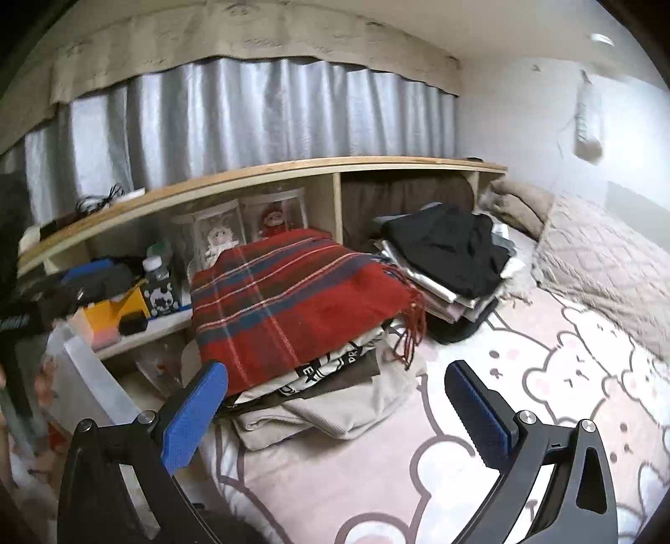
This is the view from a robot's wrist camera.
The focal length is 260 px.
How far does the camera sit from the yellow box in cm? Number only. 44.9
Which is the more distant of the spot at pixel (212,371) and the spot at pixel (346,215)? spot at pixel (346,215)
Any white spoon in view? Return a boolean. false
